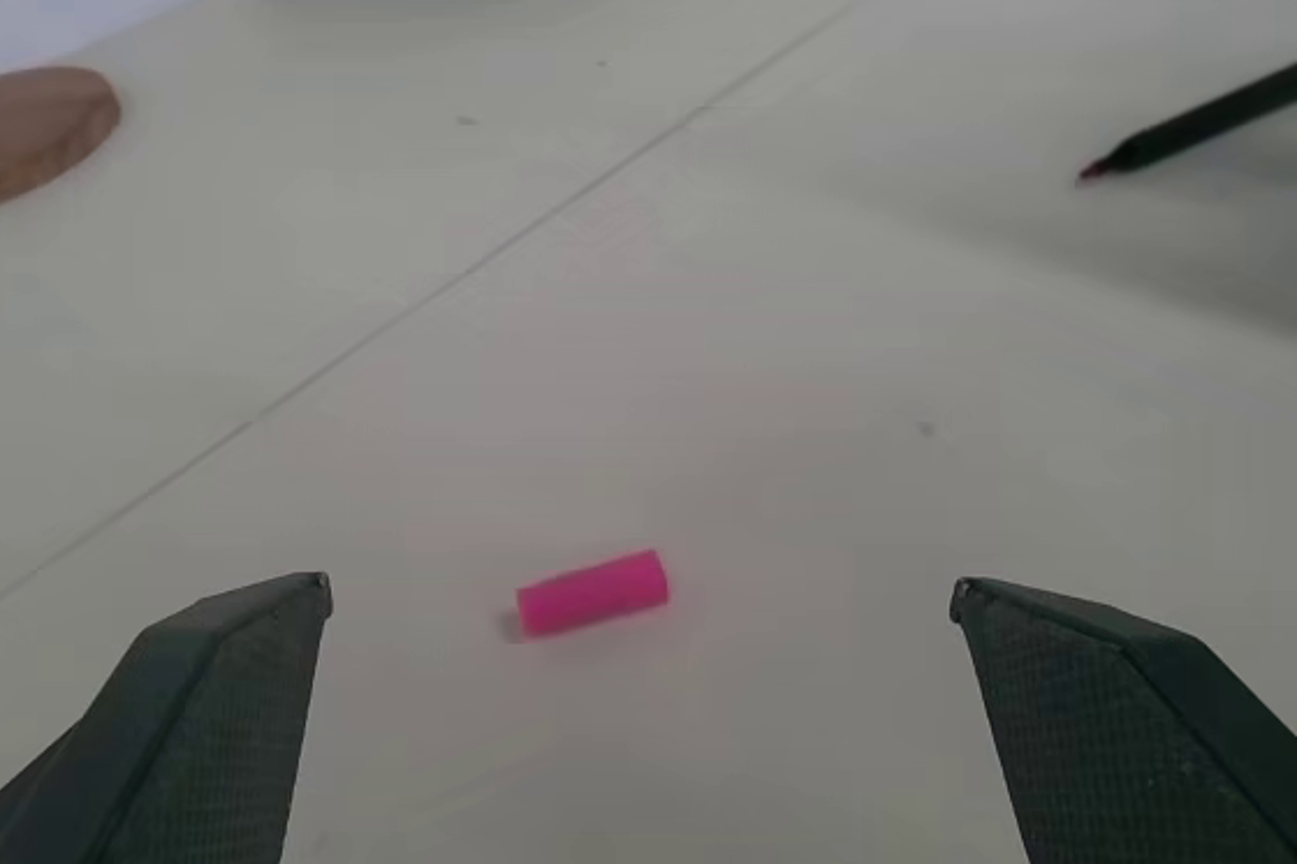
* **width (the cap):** 0.5 inches
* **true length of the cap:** 1.2 inches
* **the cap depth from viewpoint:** 7.5 inches
